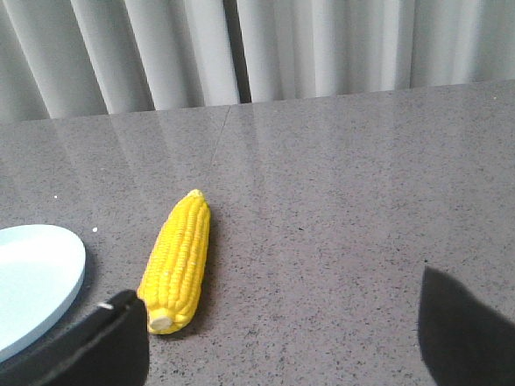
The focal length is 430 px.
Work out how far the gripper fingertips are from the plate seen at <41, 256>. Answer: 16.3 in
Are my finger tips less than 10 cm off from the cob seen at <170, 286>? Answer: no
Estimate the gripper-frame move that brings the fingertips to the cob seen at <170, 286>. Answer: 3.5 in left, 4.4 in down, 7.6 in forward
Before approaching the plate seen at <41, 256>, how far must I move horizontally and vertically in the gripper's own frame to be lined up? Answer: 9.8 in left, 5.5 in down
